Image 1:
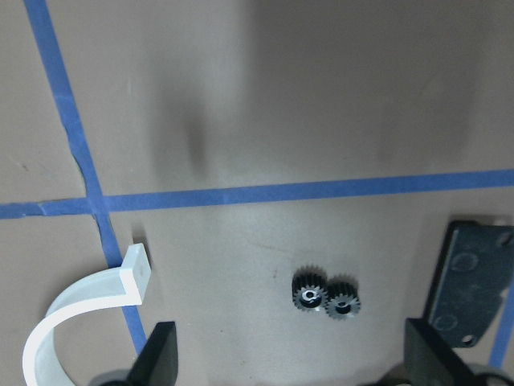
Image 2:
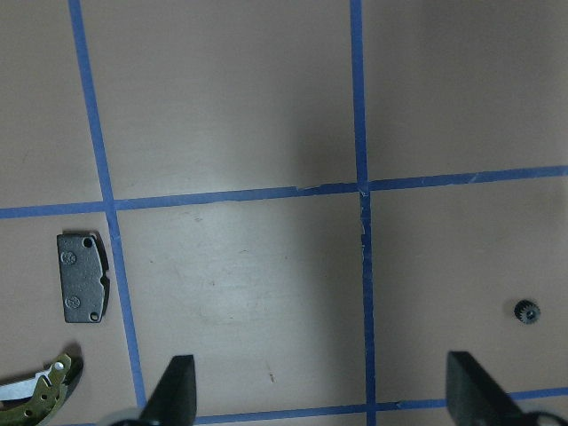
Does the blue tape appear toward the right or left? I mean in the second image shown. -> left
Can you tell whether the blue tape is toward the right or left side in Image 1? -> left
